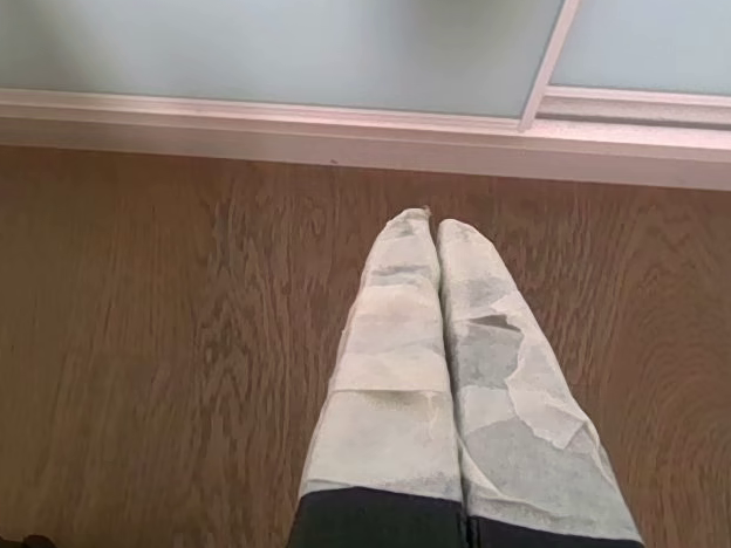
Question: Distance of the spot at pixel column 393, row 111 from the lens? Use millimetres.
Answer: 751 millimetres

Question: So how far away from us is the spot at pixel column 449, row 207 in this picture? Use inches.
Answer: 32.3 inches

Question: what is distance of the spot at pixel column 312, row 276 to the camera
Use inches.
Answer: 30.8 inches

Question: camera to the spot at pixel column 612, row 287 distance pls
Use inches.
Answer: 30.9 inches

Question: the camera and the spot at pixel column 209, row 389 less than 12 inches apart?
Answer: no

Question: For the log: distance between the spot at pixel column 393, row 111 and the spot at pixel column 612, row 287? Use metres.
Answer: 0.289 metres

